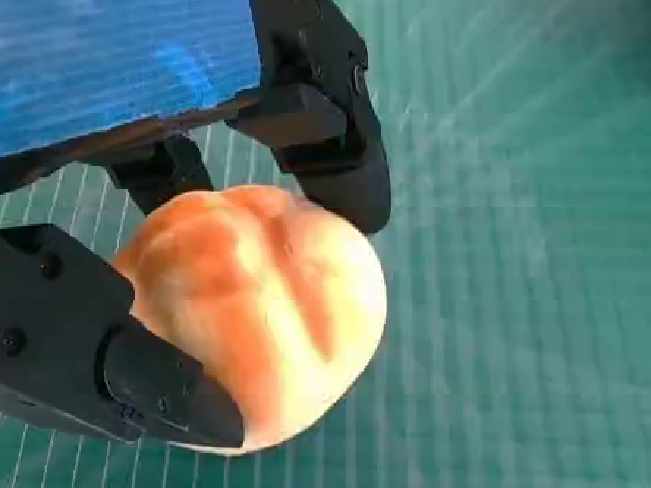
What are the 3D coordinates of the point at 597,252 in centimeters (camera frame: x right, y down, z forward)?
(10.0, 0.3, 22.2)

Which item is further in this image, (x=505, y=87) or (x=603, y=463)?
(x=505, y=87)

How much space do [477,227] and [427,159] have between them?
3.6 centimetres

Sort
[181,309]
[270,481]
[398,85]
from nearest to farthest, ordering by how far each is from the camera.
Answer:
1. [181,309]
2. [270,481]
3. [398,85]

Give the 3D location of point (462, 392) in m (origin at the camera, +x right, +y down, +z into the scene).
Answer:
(0.045, 0.049, 0.193)

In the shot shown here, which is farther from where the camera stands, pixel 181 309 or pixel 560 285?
pixel 560 285

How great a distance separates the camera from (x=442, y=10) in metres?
0.285

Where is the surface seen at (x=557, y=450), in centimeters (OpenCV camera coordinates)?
(7.3, 6.5, 18.6)

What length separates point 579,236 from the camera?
225mm

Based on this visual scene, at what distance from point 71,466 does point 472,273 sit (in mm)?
153

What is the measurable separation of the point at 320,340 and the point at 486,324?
9.4 centimetres

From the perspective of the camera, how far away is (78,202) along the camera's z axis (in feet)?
0.733

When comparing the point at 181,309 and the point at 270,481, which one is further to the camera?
the point at 270,481

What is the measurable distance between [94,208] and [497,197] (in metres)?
0.159

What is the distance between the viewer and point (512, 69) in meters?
0.267

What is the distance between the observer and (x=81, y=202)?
22.4 cm

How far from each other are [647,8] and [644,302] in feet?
0.527

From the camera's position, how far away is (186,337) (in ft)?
0.408

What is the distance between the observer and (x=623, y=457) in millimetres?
186

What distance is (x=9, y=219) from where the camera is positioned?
219mm

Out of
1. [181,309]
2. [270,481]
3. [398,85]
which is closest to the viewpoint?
[181,309]

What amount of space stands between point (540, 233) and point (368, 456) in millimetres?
107

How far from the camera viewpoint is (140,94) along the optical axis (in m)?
0.065
